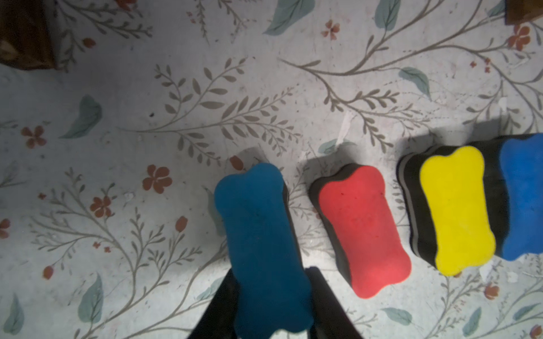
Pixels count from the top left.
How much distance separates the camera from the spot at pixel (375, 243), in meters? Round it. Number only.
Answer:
0.10
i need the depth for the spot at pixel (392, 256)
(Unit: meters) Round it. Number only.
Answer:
0.11
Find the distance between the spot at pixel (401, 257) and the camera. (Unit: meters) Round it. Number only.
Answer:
0.11
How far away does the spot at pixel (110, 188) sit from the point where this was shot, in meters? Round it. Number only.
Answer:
0.11
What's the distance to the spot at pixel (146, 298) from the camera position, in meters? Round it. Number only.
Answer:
0.12
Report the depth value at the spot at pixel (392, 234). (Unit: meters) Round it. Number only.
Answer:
0.11
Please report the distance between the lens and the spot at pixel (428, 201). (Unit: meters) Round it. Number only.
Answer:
0.11
